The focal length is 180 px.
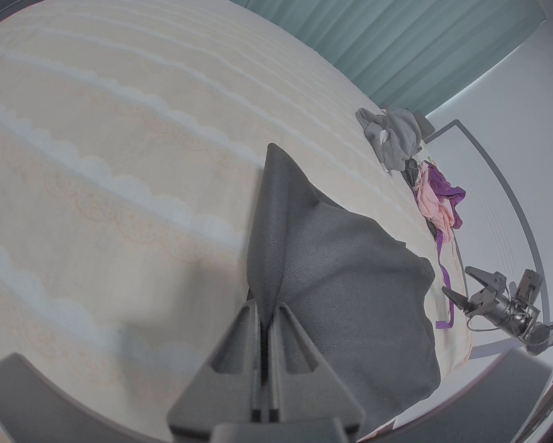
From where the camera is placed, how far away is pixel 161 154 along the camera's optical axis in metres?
0.102

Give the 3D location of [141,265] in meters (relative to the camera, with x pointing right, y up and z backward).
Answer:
(-0.069, -0.023, -0.076)

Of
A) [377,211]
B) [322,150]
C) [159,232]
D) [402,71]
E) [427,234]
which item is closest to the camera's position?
[159,232]

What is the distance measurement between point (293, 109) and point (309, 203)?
0.537 ft

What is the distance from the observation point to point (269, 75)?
0.243 meters

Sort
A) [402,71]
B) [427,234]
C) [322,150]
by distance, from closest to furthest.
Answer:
[322,150]
[427,234]
[402,71]

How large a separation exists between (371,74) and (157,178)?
1701 millimetres

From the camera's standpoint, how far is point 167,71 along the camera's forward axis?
0.129 m

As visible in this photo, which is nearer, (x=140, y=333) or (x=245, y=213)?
(x=140, y=333)

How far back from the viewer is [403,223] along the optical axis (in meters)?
0.312

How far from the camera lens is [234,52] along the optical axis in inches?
8.69

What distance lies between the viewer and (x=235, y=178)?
130mm

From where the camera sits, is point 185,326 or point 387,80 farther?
point 387,80

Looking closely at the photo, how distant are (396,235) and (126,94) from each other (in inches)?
15.20

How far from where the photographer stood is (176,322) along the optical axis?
76mm

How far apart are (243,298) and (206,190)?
0.239ft

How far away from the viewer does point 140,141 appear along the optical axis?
0.096 meters

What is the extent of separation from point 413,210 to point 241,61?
1.650 ft

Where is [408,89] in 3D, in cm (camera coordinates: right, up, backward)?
(113.4, 108.7, -108.0)

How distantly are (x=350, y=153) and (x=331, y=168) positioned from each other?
9.7 centimetres

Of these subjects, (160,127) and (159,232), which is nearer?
(159,232)

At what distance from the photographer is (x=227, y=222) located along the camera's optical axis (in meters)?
0.114

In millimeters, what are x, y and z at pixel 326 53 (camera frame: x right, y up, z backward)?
(395, 1246, -995)
